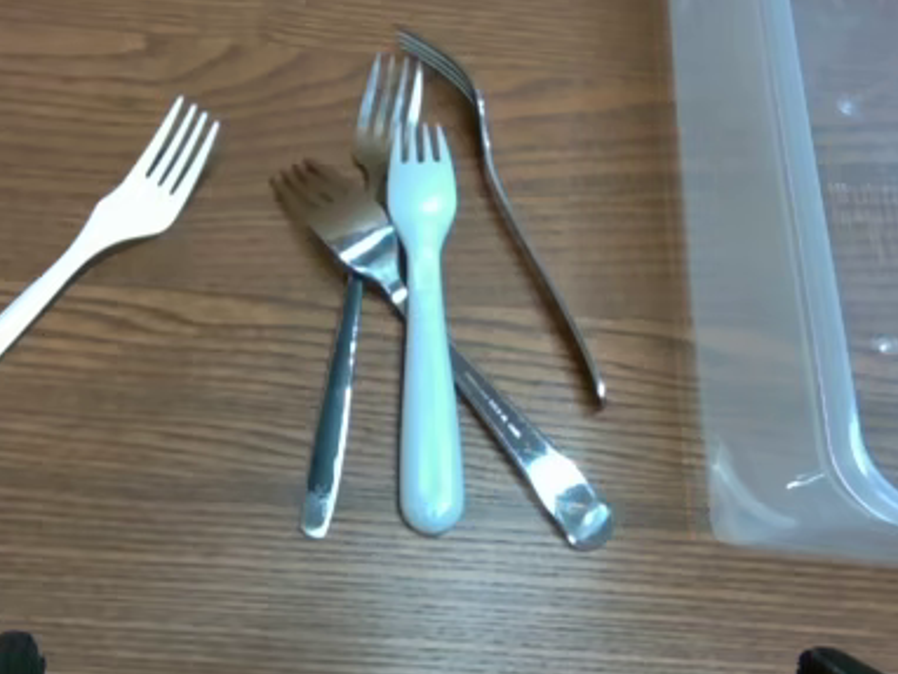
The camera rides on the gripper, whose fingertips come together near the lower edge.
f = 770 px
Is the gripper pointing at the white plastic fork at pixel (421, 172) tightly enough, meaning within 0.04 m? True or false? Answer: True
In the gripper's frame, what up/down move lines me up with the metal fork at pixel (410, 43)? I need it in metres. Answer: Up by 0.066 m
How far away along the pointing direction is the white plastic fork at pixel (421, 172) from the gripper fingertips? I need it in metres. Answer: About 0.224 m
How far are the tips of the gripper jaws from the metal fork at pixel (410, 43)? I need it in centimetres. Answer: About 30.6 cm
